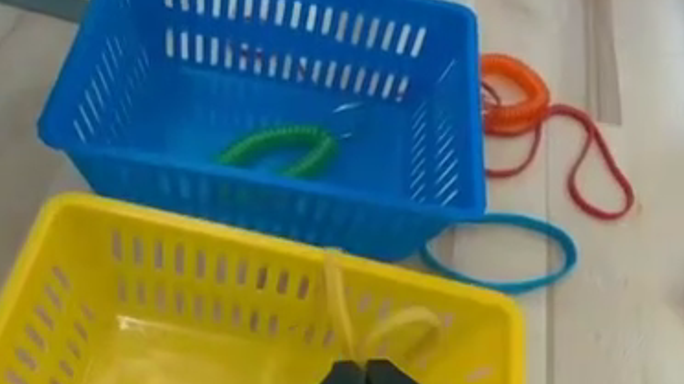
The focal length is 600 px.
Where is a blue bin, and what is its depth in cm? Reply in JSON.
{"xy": [228, 46], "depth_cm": 27.4}
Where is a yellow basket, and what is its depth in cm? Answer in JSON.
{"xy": [159, 348], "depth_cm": 22.1}
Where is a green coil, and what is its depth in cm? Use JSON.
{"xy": [306, 136], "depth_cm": 27.4}
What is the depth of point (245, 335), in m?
0.225
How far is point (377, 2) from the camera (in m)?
0.253
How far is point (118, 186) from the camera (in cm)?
20.6
